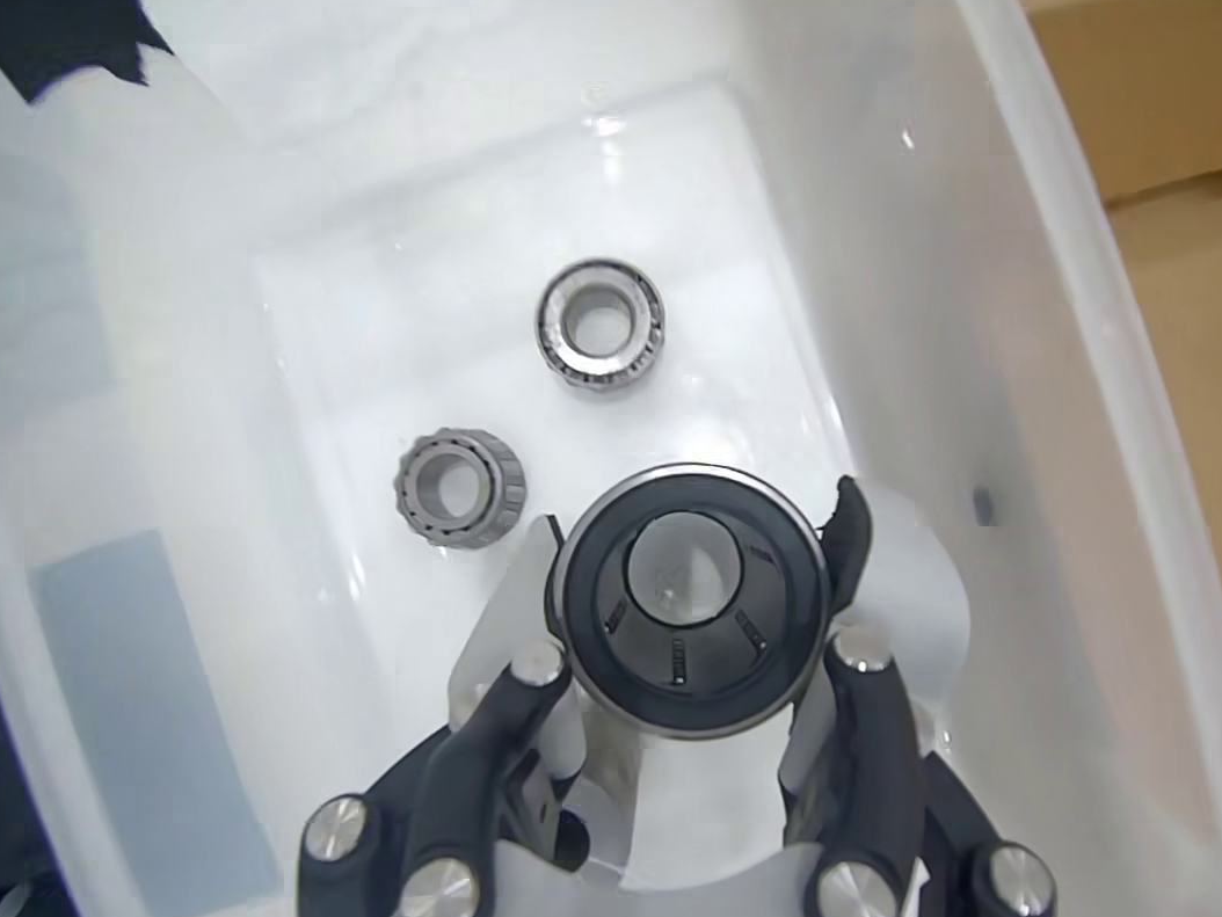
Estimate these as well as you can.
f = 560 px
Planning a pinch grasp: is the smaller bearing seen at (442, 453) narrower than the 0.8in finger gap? No.
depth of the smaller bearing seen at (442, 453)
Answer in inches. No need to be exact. 6in from the camera.
